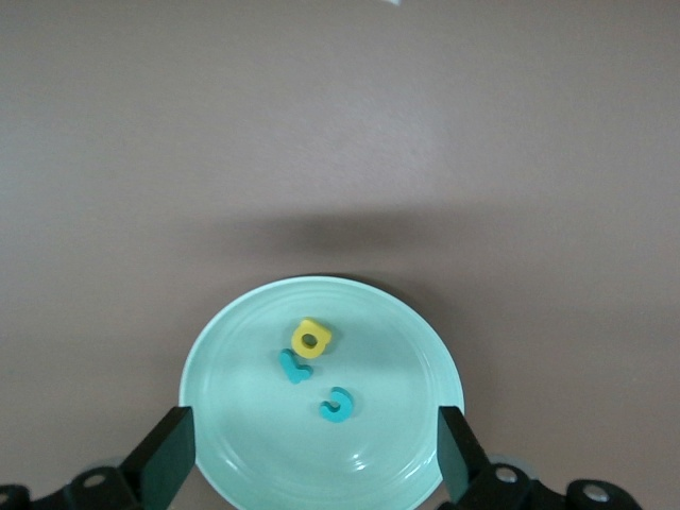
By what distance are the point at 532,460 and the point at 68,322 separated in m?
0.364

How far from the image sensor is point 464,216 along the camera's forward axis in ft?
0.911

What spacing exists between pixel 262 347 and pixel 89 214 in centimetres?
15.5

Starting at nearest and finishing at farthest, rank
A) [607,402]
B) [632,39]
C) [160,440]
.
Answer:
[160,440]
[632,39]
[607,402]

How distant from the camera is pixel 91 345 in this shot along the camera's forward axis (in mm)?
307

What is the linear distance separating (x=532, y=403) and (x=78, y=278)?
1.133 feet

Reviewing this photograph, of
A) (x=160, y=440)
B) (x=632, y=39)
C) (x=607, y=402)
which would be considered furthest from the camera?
(x=607, y=402)

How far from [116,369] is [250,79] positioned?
234 mm

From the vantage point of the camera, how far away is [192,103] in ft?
0.893

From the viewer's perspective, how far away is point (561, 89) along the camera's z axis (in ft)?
0.856

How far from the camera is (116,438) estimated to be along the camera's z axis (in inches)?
12.62

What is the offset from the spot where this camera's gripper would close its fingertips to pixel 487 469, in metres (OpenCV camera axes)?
(0.048, -0.007, -0.057)

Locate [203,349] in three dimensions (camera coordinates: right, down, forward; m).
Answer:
(-0.095, 0.061, 0.280)

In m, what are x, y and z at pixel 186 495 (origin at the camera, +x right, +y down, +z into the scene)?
(-0.126, 0.189, 0.327)

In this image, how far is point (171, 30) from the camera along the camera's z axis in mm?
265

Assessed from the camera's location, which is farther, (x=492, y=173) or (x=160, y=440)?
(x=492, y=173)

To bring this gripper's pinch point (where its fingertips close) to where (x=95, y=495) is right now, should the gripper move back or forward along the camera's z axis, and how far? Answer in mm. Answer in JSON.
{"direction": "back", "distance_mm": 67}

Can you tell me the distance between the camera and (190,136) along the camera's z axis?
0.276m

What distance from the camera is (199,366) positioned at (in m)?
0.284

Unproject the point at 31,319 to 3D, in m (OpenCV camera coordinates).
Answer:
(-0.234, 0.045, 0.305)

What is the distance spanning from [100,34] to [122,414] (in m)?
0.273

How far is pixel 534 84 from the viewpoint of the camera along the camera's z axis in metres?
0.261

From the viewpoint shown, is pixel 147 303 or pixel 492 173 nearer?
pixel 492 173

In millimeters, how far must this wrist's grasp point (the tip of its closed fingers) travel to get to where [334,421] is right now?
145

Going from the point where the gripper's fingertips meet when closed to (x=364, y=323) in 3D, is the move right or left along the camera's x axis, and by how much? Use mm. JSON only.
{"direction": "right", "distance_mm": 25}

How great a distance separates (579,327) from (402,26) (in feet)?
0.777

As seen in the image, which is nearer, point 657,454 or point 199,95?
point 199,95
